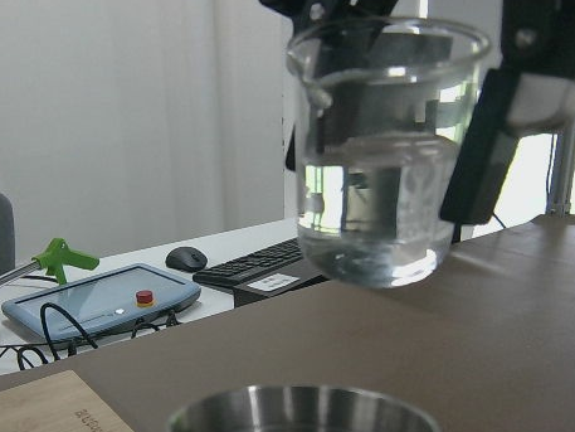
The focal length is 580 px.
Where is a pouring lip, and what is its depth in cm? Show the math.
Location: (385, 74)
Endpoints: (287, 52), (490, 45)
Span in pixels = sqrt((490 - 287)^2 + (52 - 45)^2) = 203 px
Actual span: about 4.9 cm
Distance = focal length * actual span / span in pixels = 580 * 4.9 / 203 = 14.0 cm
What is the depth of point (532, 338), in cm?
64.9
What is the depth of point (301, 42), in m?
0.14
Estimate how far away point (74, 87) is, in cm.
248.6
